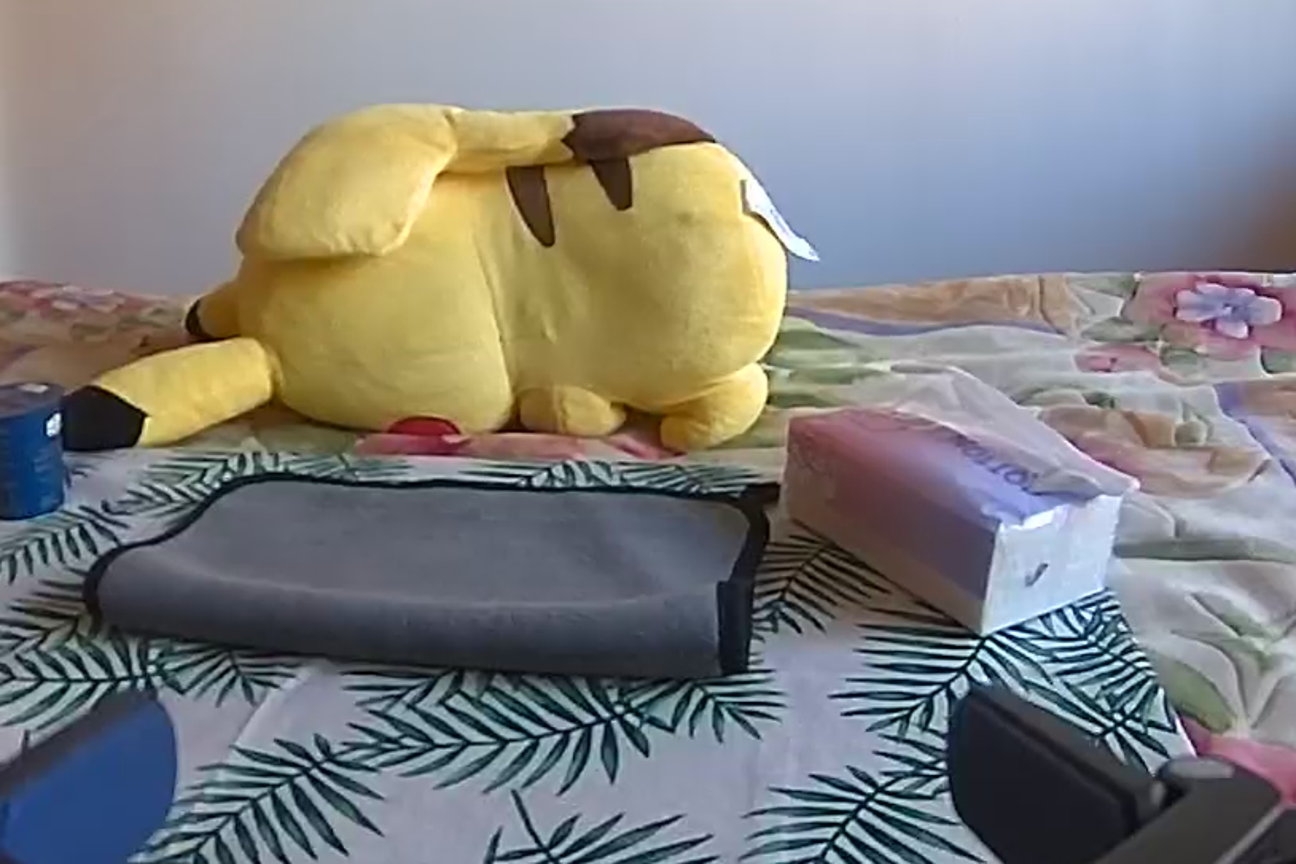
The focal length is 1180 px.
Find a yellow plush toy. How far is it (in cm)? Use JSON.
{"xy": [564, 271], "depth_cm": 77.7}
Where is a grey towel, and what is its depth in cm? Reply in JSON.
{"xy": [661, 595], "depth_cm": 47.8}
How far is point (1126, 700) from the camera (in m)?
0.43
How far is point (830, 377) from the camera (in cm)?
87.4
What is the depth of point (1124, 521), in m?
0.62
